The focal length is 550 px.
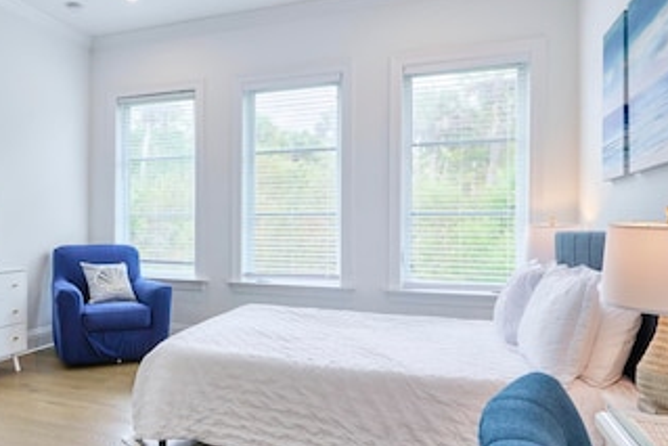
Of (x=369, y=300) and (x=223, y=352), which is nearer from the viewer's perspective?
(x=223, y=352)

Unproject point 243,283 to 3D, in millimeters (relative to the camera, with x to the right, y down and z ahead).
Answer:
(-830, 538, 4836)

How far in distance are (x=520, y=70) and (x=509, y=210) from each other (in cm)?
105

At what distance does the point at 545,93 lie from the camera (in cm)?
442

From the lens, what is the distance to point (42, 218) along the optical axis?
4.57 metres

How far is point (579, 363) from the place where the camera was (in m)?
2.37

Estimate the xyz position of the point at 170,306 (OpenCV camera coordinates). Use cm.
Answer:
(-141, 72, 453)

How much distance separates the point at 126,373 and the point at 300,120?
101 inches

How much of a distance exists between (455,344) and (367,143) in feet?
7.01

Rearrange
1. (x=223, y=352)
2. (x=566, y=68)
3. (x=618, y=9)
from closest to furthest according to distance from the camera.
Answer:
(x=223, y=352) < (x=618, y=9) < (x=566, y=68)

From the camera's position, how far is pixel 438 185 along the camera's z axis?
4634mm

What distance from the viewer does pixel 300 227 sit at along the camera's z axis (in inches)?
191

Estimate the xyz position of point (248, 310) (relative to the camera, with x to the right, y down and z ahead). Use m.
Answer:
(-0.58, 0.57, 3.55)

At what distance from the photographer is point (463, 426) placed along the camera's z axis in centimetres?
236

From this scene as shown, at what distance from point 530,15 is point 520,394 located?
4083 millimetres

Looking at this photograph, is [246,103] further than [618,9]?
Yes

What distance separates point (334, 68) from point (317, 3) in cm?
58

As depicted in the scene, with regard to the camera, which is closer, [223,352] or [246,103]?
[223,352]

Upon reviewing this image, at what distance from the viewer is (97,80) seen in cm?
519

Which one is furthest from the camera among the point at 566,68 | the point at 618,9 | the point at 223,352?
the point at 566,68

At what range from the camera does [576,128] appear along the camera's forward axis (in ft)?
14.3

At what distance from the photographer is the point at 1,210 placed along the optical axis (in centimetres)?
407

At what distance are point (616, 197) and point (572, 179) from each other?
1.03m
